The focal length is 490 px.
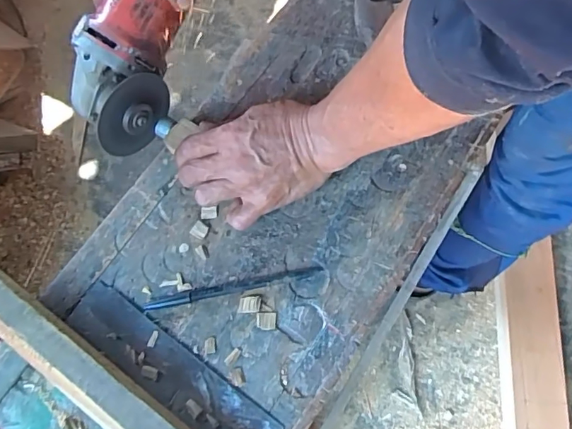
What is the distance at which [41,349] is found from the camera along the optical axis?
1.277 feet

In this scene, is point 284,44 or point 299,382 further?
point 284,44

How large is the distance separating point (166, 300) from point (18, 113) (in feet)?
2.69

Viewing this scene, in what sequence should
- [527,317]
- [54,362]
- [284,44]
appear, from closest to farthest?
[54,362], [284,44], [527,317]

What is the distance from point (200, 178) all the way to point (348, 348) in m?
0.19

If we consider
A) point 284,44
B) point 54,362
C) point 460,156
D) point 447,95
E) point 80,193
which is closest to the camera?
point 447,95

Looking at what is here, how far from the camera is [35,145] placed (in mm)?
1029

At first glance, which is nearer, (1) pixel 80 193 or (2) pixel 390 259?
(2) pixel 390 259

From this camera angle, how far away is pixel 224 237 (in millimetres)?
447

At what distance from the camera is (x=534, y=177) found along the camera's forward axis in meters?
0.46

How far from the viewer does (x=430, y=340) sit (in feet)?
2.79

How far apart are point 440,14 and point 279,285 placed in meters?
0.28

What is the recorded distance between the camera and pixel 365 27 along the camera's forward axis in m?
0.48

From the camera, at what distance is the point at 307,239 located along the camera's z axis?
439 mm

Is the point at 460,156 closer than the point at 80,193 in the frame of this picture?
Yes

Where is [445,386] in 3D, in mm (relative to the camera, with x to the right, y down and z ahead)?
(274, 297, 827)

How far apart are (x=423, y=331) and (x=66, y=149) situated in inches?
31.64

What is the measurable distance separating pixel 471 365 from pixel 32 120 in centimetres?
100.3

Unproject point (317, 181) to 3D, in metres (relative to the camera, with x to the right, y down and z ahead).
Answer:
(0.027, -0.028, 0.423)

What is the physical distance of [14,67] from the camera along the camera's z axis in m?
1.08

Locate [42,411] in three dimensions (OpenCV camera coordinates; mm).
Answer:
(-205, 167, 415)

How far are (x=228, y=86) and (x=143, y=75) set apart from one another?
0.329 feet

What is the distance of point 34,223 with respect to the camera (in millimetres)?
981
